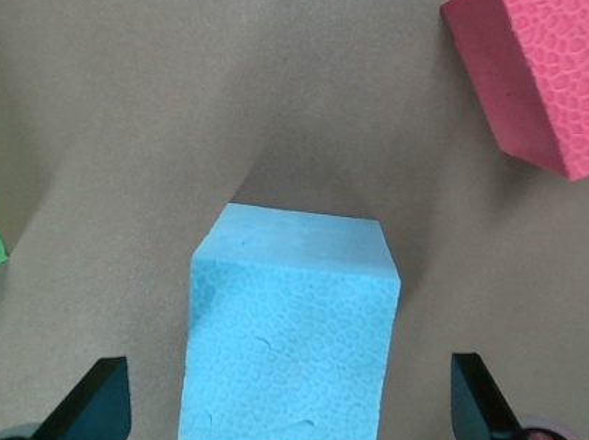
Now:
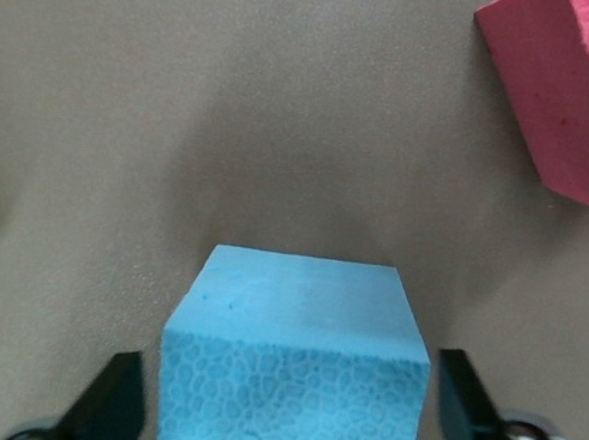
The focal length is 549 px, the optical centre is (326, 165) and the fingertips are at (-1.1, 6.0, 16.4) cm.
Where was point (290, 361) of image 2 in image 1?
[291, 280]
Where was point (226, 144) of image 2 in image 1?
[235, 118]
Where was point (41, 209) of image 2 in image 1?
[79, 175]
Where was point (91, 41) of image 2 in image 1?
[120, 33]
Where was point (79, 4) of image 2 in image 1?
[110, 2]
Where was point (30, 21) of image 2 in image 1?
[68, 16]
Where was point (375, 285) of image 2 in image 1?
[359, 232]
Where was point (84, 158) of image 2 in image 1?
[114, 132]
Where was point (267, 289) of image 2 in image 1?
[272, 234]
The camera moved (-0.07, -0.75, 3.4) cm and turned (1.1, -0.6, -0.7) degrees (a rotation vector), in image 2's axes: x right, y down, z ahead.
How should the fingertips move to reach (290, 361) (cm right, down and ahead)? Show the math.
Match in image 1: (291, 280)
Lens distortion: small
Corrected for the turn = (291, 280) rotated by (-1.1, 0.6, 0.7) degrees = (295, 291)
Disparity in y = 291 − 361 = -70 px
Pixels from centre = 291 − 165 = 126 px
Depth = (focal length × move down − pixels from centre × move ahead) / disparity = (549 × (-0.75) − 126 × 3.4) / (-70) = (-411.75 − 428.4) / (-70) = -840.15 / (-70) = 12.0 cm
Right of the camera = (x − centre x) × depth / focal length = (290 − 326) × 12.0 / 549 = -0.8 cm
Down from the camera = (y − centre y) × depth / focal length = (361 − 165) × 12.0 / 549 = 4.3 cm
From the fingertips = (right, down, depth) − fingertips = (-0.8, 4.3, 12.0) − (-1.1, 6.0, 16.4) = (0.3, -1.7, -4.4) cm
If I closed now, would that point be between the fingertips? no
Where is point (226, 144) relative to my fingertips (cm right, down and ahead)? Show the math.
Match in image 1: (235, 118)
Lens distortion: small, but there's too little parallax to triangulate reliably
Depth ≈ 17.1 cm
Right of the camera = (x − centre x) × depth / focal length = (226 − 326) × 17.1 / 549 = -3.1 cm
Down from the camera = (y − centre y) × depth / focal length = (144 − 165) × 17.1 / 549 = -0.7 cm
From the fingertips = (right, down, depth) − fingertips = (-3.1, -0.7, 17.1) − (-1.1, 6.0, 16.4) = (-2.0, -6.7, 0.7) cm
If I closed now, would that point be between the fingertips? no
